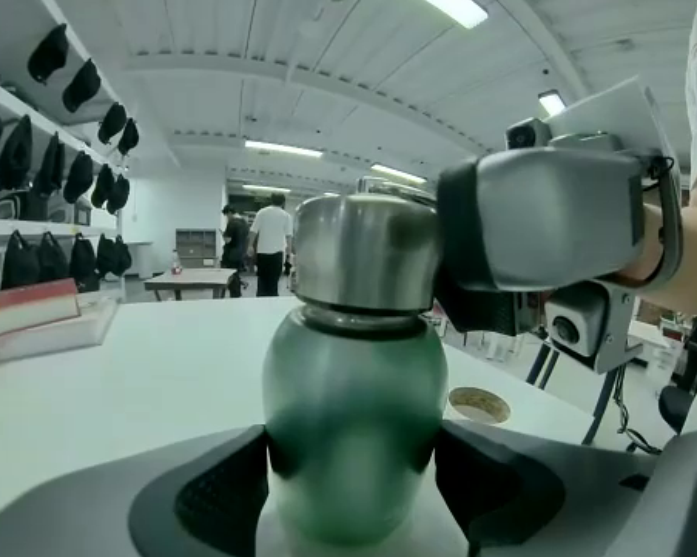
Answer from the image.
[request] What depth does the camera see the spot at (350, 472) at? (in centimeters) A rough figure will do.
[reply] 7 cm
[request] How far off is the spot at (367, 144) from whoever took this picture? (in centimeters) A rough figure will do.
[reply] 395 cm
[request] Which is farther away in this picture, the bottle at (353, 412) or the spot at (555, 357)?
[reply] The spot at (555, 357)
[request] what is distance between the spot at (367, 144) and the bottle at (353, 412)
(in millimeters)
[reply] 4604 mm
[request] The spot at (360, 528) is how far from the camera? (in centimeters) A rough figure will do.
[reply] 7 cm
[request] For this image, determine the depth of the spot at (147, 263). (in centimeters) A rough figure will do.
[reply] 410 cm
